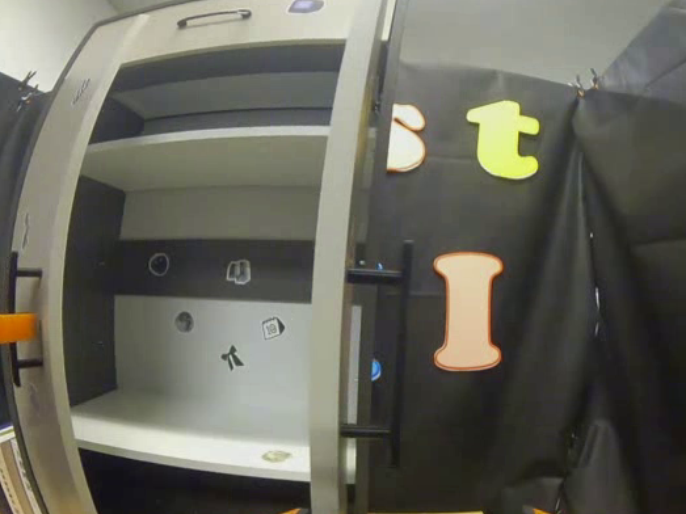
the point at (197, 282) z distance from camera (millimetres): 777
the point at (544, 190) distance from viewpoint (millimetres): 1060
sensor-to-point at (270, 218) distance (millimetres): 792
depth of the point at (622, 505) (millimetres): 674
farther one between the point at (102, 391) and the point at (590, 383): point at (590, 383)
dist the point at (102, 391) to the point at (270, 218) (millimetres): 497
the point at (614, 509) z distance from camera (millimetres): 692
